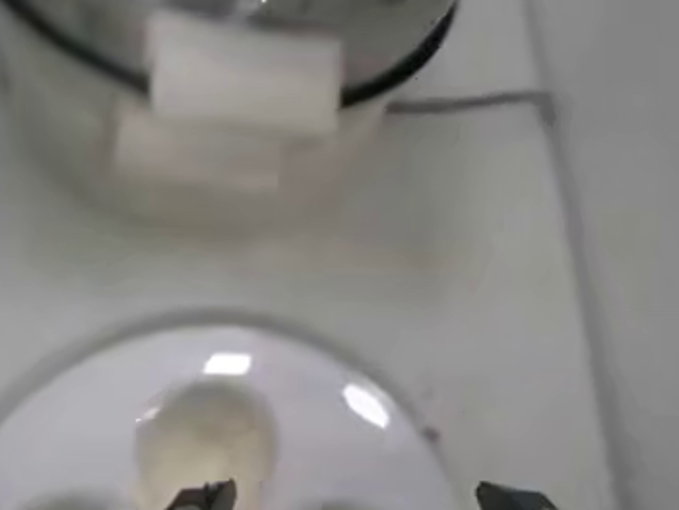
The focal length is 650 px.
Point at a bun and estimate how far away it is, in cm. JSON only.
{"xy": [206, 435], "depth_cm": 38.4}
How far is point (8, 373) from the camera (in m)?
0.370
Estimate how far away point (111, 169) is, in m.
0.413
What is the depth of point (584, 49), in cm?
55.6
